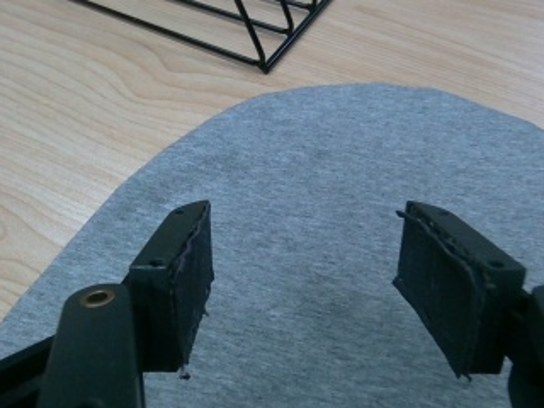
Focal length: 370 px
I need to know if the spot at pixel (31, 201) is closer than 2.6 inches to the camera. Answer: No
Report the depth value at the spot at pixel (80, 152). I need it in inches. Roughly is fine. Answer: 7 inches
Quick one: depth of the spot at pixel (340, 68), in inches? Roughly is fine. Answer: 8 inches
